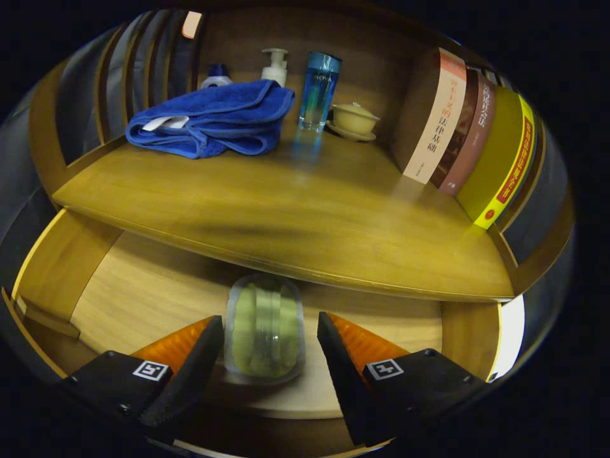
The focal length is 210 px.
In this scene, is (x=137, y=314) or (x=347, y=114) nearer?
(x=137, y=314)

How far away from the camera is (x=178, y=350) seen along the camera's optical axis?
76 mm

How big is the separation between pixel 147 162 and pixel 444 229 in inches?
12.60

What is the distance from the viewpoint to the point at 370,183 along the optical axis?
211 millimetres

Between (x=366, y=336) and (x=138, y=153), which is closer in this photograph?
(x=366, y=336)

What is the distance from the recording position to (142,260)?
0.196m

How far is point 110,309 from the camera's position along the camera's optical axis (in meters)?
0.141

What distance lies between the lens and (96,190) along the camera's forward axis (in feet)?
0.387

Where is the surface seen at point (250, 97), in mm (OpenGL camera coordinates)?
(-51, 163, -176)

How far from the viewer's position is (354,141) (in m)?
0.329

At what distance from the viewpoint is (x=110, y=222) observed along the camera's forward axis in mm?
106

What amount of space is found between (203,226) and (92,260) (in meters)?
0.207

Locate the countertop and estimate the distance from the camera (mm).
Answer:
[302, 216], 145 mm

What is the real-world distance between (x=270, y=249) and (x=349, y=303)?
0.156m

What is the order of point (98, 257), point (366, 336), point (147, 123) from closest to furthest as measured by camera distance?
1. point (366, 336)
2. point (147, 123)
3. point (98, 257)

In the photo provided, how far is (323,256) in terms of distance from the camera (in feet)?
0.398

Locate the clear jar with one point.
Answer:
(264, 327)

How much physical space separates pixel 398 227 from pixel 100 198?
0.850 feet

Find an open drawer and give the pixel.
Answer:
(67, 267)

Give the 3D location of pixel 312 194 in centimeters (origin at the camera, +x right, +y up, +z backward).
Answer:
(0.6, 3.2, -16.9)
